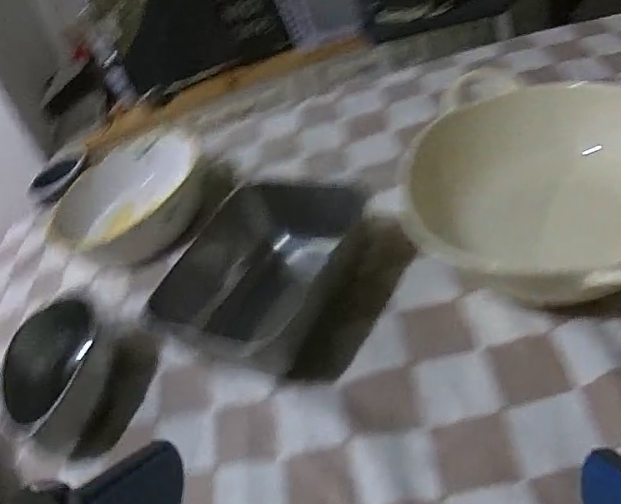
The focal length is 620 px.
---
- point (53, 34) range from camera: 225.7 centimeters
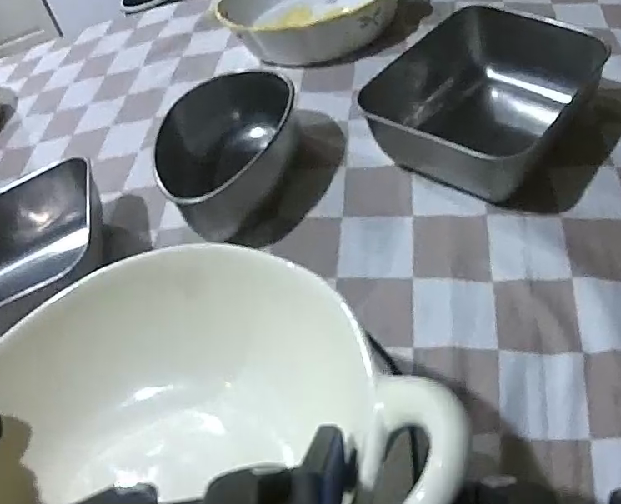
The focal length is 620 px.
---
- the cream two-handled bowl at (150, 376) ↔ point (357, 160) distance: 20.0 centimeters
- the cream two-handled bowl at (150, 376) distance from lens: 22.7 centimeters
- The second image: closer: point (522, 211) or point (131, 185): Point (522, 211)
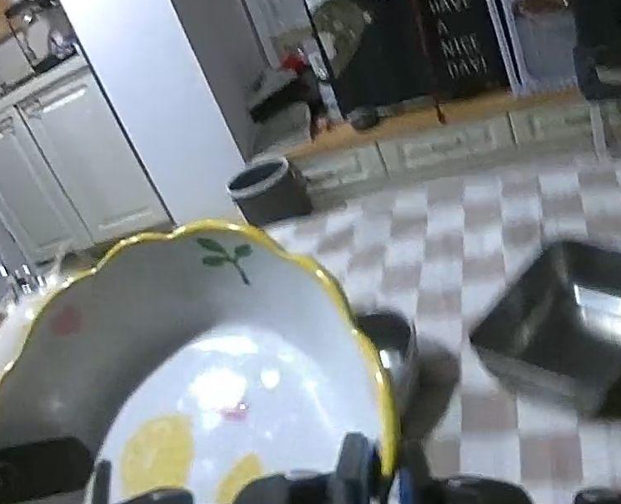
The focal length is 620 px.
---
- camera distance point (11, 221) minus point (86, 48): 59.8 centimeters
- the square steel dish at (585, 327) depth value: 42.1 centimeters
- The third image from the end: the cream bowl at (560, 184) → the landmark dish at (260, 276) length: 21.7 centimeters
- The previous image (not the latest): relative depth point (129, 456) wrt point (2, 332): -11.4 centimeters
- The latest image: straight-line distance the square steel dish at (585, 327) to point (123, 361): 34.0 centimeters
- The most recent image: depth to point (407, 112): 213.8 centimeters
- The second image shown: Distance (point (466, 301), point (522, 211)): 6.5 centimeters
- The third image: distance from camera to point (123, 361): 21.1 centimeters
